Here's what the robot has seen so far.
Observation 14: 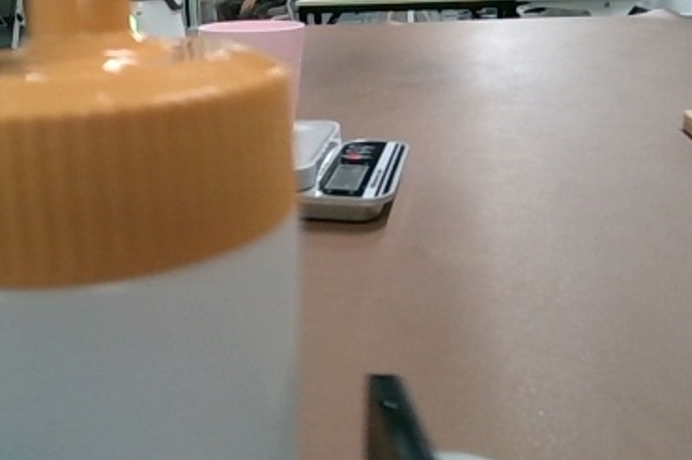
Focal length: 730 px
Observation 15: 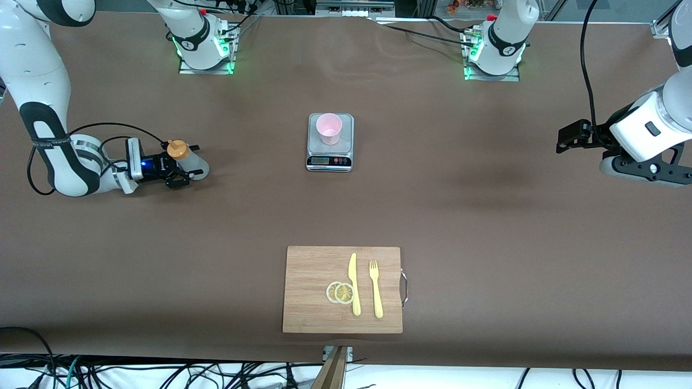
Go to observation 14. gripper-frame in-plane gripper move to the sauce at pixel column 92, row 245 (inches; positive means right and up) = (-0.3, 2.2)
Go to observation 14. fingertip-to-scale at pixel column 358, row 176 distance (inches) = 13.5
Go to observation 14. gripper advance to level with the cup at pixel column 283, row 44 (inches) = 13.7
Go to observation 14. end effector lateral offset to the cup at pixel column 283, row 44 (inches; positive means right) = 1.3
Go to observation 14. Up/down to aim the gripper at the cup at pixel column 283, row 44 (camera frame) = up
